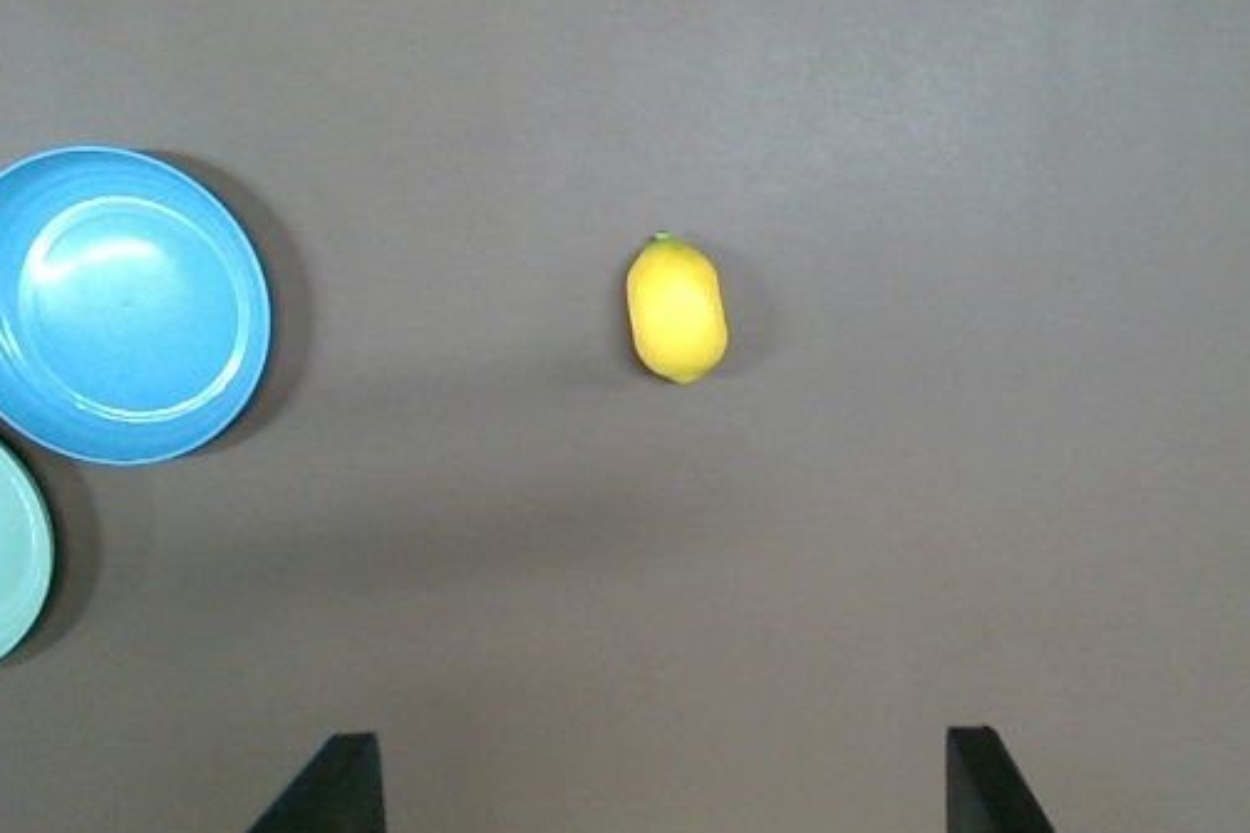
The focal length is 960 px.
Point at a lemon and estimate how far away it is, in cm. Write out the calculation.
Position in the image: (675, 313)
Edges: (665, 235), (687, 382)
Span in the image = √((687 − 665)² + (382 − 235)²) = 149 px
Actual span ≈ 9.0 cm
Distance = focal length × actual span / span in the image = 960 × 9.0 / 149 = 58.0 cm
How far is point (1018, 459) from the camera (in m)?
0.65
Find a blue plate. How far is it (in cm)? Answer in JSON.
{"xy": [105, 301], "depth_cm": 60.4}
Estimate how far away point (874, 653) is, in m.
0.67
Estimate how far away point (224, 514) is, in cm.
64.1
